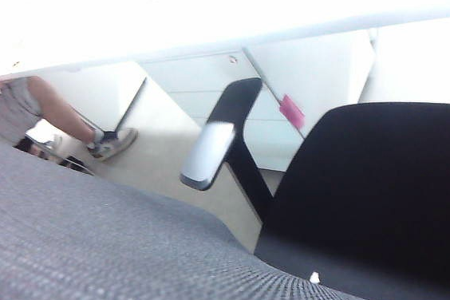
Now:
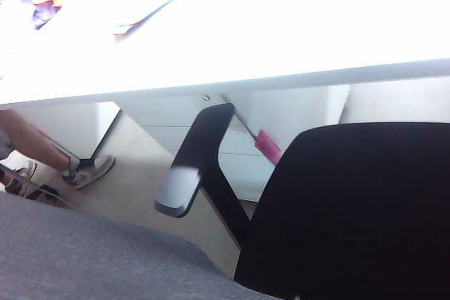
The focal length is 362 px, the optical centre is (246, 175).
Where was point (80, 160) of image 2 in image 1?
[104, 133]
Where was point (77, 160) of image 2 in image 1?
[102, 133]
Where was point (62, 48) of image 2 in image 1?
[94, 12]
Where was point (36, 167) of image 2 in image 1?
[61, 139]
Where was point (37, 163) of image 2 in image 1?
[62, 136]
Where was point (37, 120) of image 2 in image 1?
[65, 91]
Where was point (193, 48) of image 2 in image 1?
[226, 3]
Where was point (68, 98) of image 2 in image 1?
[102, 57]
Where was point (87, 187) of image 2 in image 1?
[111, 158]
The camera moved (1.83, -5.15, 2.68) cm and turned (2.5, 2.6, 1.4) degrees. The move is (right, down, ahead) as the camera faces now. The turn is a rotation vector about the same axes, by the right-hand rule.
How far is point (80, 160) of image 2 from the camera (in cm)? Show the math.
Same point in image 1: (104, 133)
Lens distortion: small
With the camera's turn undone = (104, 133) rotated by (-2.5, -2.6, -1.4) degrees = (84, 152)
Parallax in y = 152 − 160 = -8 px, too small to triangulate
Depth by eye ≈ 212.3 cm
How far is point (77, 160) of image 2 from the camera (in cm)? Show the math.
Same point in image 1: (102, 133)
Lens distortion: small
With the camera's turn undone = (102, 133) rotated by (-2.5, -2.6, -1.4) degrees = (82, 152)
Parallax in y = 152 − 160 = -8 px, too small to triangulate
Depth by eye ≈ 211.0 cm
